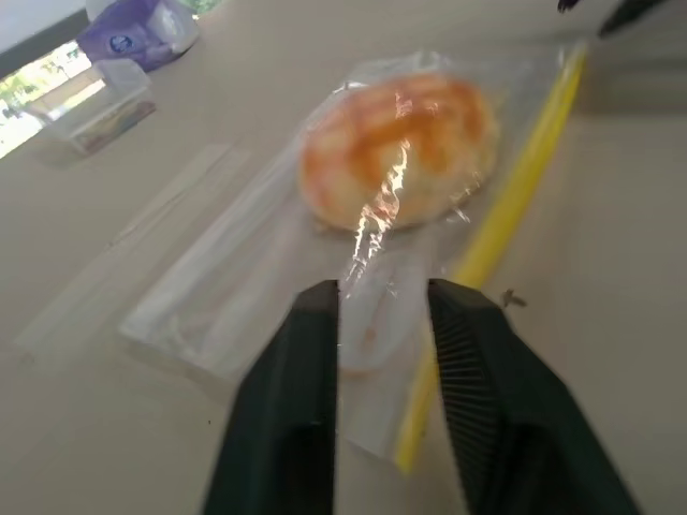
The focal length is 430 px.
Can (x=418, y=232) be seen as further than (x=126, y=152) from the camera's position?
No

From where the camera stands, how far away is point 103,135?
0.364 metres

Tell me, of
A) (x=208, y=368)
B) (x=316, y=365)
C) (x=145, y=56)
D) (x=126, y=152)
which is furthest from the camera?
(x=145, y=56)

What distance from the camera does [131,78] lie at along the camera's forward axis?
15.11 inches

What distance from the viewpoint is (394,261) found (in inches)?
6.22

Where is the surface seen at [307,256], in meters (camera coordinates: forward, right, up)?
(0.178, -0.015, 0.002)

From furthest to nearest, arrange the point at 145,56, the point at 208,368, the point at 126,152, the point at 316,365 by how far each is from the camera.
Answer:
1. the point at 145,56
2. the point at 126,152
3. the point at 208,368
4. the point at 316,365

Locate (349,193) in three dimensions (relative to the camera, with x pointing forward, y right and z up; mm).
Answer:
(170, 2, 28)

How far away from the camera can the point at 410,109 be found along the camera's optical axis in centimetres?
17.4

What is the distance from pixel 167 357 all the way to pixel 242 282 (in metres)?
0.041

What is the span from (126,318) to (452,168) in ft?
0.509

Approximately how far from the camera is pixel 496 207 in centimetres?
15.1

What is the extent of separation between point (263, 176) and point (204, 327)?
0.095m

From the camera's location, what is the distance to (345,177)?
0.172 metres

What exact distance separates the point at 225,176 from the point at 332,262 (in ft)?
0.347

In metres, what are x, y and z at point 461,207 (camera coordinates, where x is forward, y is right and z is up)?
(0.166, 0.046, 0.021)

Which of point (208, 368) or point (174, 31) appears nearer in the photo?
point (208, 368)

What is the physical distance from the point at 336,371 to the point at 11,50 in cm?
77.4

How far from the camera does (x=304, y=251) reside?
180 mm

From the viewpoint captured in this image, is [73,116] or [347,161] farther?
[73,116]

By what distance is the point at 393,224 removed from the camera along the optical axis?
0.167 meters

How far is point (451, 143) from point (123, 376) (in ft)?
0.526

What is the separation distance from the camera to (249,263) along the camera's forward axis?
186 millimetres
